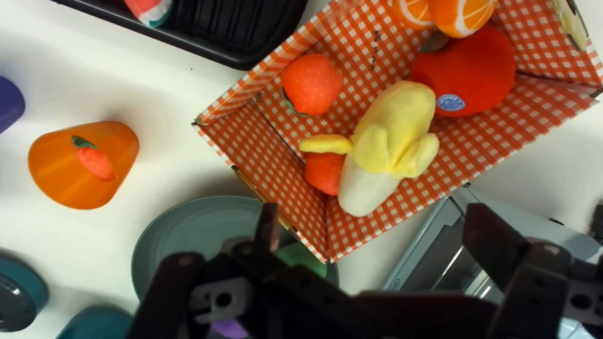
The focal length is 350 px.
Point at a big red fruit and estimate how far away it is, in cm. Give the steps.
Location: (463, 71)
Opposite edges: (450, 39), (480, 111)
Size in pixels = √((480 − 450)² + (111 − 39)²) = 78 px
Physical size ≈ 6.4 cm
Depth = focal length × physical size / size in pixels = 350 × 6.4 / 78 = 28.7 cm
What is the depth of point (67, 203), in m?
0.33
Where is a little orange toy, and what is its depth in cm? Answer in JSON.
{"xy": [324, 172], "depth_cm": 32.9}
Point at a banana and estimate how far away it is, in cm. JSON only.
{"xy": [386, 137], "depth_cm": 26.9}
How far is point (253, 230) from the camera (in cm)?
42.5
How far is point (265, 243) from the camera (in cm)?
12.2
